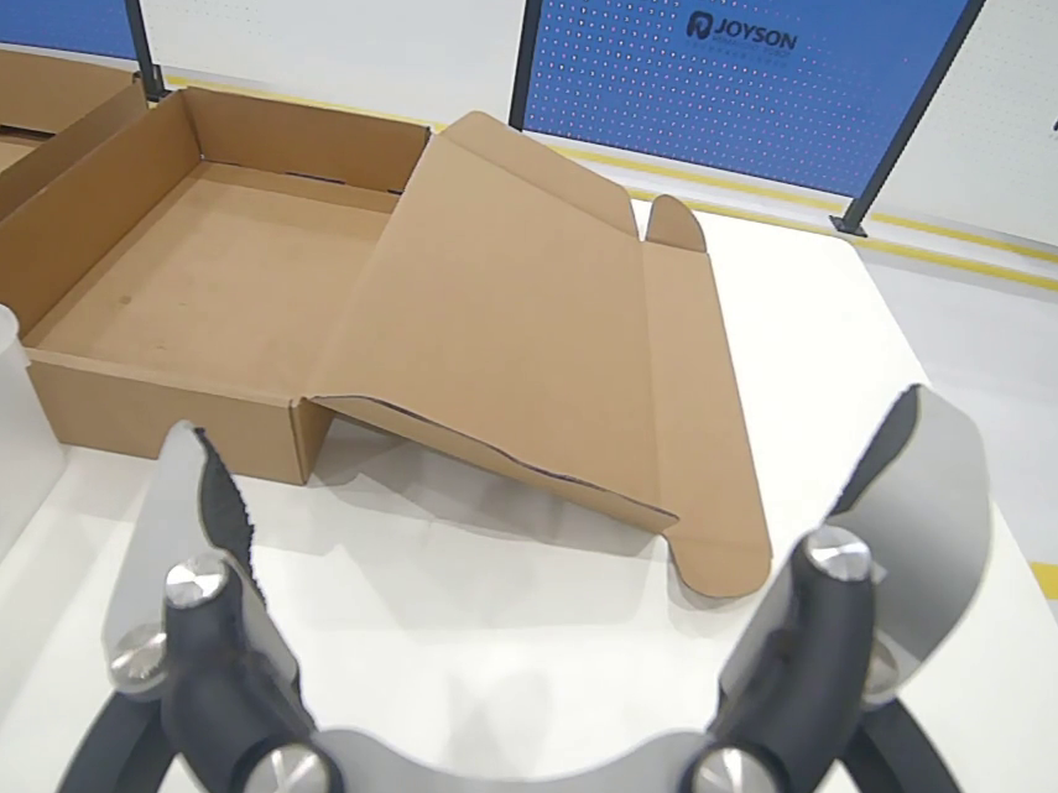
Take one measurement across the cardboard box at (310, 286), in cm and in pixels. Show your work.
Real span ≈ 48.0 cm
Edges: (11, 215), (735, 388)
Span in the image = √((735 - 11)² + (388 - 215)²) = 744 px
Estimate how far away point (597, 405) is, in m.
0.36
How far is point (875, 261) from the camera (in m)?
2.27
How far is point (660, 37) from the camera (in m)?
2.10
